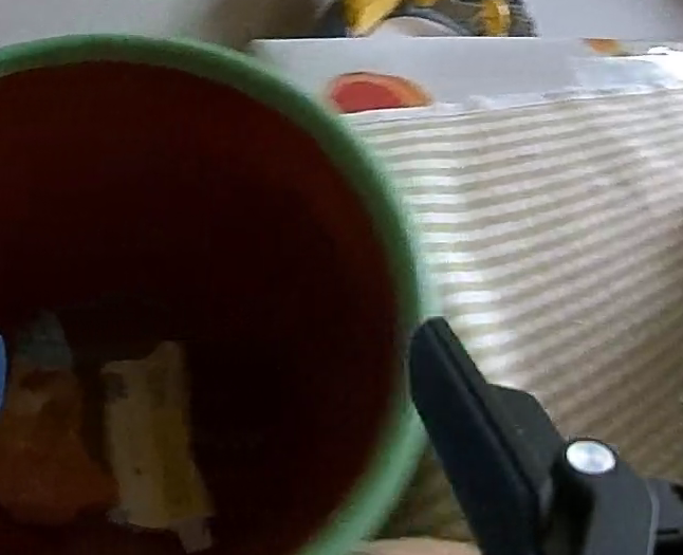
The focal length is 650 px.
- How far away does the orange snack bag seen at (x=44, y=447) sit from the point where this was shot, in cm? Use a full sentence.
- The estimated depth of the orange snack bag seen at (x=44, y=447) from the camera is 32.0 cm.
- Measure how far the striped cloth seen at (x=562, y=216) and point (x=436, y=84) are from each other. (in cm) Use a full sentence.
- From the striped cloth seen at (x=562, y=216) to point (x=436, y=84) it is 10.3 cm.
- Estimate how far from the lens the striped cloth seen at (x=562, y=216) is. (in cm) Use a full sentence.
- The striped cloth seen at (x=562, y=216) has a depth from the camera of 33.9 cm.
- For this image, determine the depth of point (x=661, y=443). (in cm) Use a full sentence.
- Relative to the camera, point (x=661, y=443) sits at a depth of 29.0 cm.
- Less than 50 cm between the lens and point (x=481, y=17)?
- no
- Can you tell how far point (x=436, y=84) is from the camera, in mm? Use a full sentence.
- From where the picture was taken, point (x=436, y=84) is about 355 mm away.
